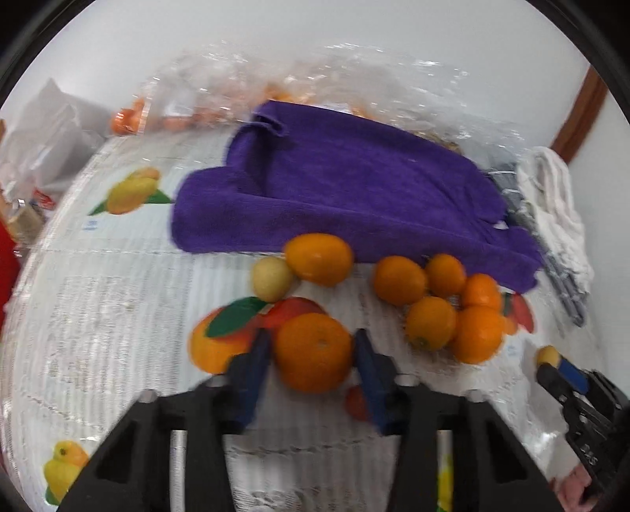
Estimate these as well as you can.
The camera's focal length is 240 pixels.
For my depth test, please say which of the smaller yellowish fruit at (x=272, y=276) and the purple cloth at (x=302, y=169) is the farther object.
the purple cloth
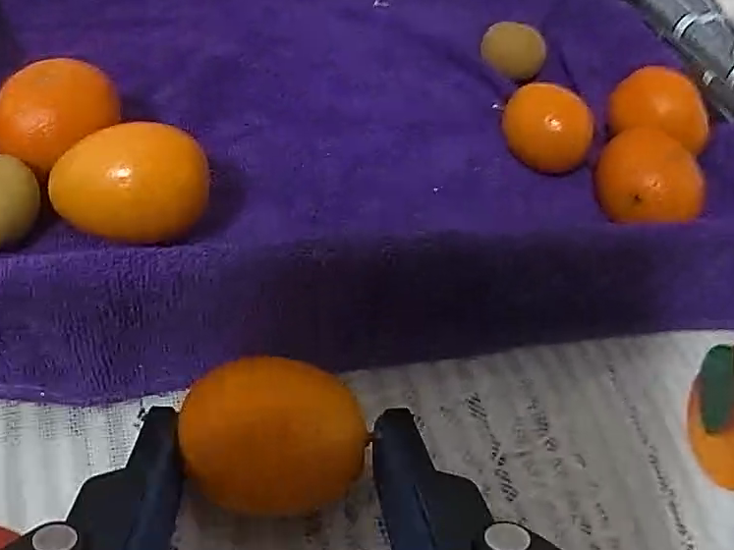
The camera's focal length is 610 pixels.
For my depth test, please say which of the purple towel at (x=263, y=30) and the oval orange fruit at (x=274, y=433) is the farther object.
the purple towel
